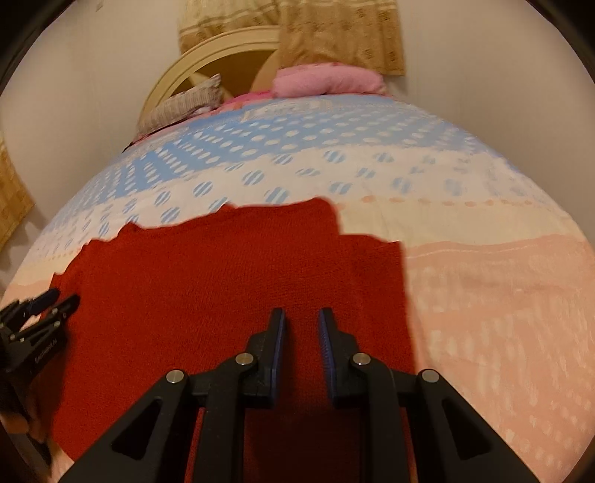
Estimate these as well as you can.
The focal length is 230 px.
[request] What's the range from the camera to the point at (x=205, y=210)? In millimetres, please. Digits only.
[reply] 249
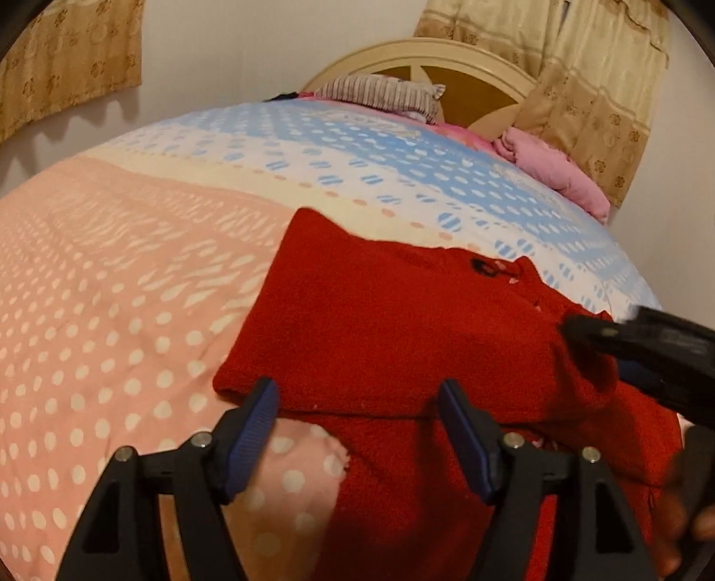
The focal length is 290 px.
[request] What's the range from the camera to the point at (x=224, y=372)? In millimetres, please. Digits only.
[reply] 118
